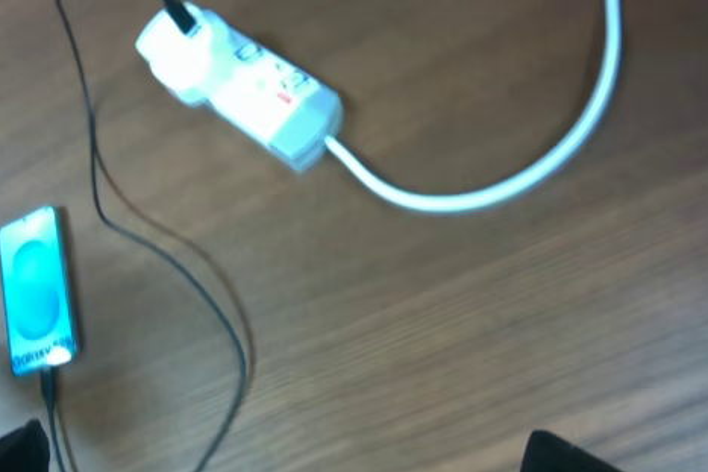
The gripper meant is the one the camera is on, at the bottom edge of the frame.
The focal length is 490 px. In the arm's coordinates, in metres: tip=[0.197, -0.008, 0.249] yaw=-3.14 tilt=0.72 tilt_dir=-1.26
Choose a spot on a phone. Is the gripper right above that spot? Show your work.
Phone: pixel (41, 339)
Spot straight below the gripper: (381, 412)
Gap right in the image ≈ -0.287 m
Gap up in the image ≈ 0.056 m
Image right, in the arm's axes = (cos(yaw), sin(yaw)) = (cos(-3.14), sin(-3.14)) = (-1.000, -0.002)
Image up, in the arm's axes = (-sin(yaw), cos(yaw)) = (0.002, -1.000)
Move = gap right × image right + gap up × image up = -0.287 × (-1.000, -0.002) + 0.056 × (0.002, -1.000) = (0.287, -0.055) m
Goal = tip + move = (0.197, -0.008) + (0.287, -0.055) = (0.484, -0.063) m
Distance to move = √(0.287² + (-0.055)²) = 0.292 m
Lined up (within 0.02 m)? 0.292 ≥ 0.02, so no
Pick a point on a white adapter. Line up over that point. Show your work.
White adapter: pixel (214, 67)
Spot straight below the gripper: (381, 412)
Gap right in the image ≈ -0.121 m
Gap up in the image ≈ 0.270 m
Image right, in the arm's axes = (cos(yaw), sin(yaw)) = (cos(-3.14), sin(-3.14)) = (-1.000, -0.002)
Image up, in the arm's axes = (-sin(yaw), cos(yaw)) = (0.002, -1.000)
Move = gap right × image right + gap up × image up = -0.121 × (-1.000, -0.002) + 0.270 × (0.002, -1.000) = (0.122, -0.270) m
Goal = tip + move = (0.197, -0.008) + (0.122, -0.270) = (0.319, -0.278) m
Distance to move = √(0.122² + (-0.270)²) = 0.296 m
Lined up before moving (within 0.02 m)? 0.296 ≥ 0.02, so no
